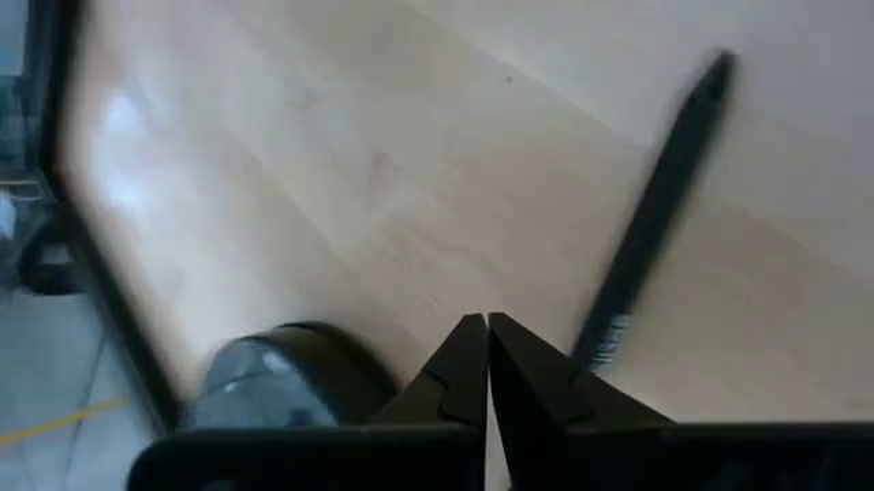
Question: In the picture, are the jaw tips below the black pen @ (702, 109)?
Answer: Yes

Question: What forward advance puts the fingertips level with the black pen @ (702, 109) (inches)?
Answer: 0.5 inches

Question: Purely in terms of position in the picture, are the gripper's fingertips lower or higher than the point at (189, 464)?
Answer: Higher

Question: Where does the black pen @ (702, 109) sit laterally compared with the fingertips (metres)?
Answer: Right 0.052 metres

